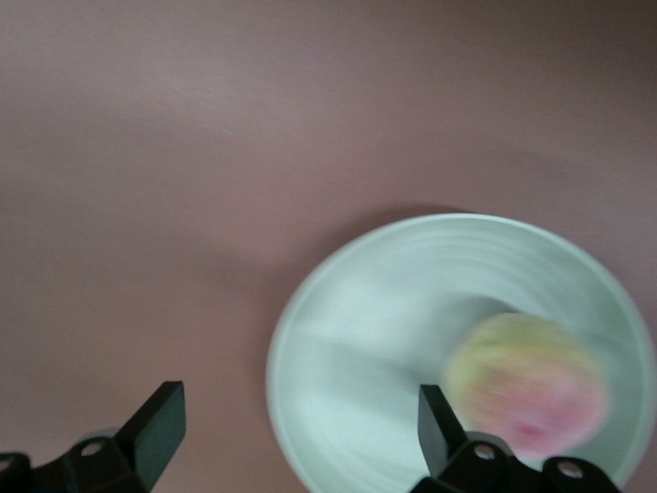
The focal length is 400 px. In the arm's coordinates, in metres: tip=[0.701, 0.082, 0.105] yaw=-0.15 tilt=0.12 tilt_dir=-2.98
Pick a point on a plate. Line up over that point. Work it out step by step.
Plate: pixel (371, 328)
Spot straight below the gripper: (329, 319)
Error right in the image ~ 0.027 m
Error up in the image ~ -0.007 m
Image right, in the arm's axes = (cos(yaw), sin(yaw)) = (cos(-0.15), sin(-0.15)) = (0.989, -0.149)
Image up, in the arm's axes = (-sin(yaw), cos(yaw)) = (0.149, 0.989)
Move = error right * image right + error up * image up = 0.027 * (0.989, -0.149) + (-0.007) * (0.149, 0.989) = (0.026, -0.011) m
Goal = tip + move = (0.701, 0.082) + (0.026, -0.011) = (0.727, 0.071) m
Distance to move = sqrt(0.026**2 + (-0.011)**2) = 0.028 m
Lined up already (within 0.02 m)? 0.028 >= 0.02, so no
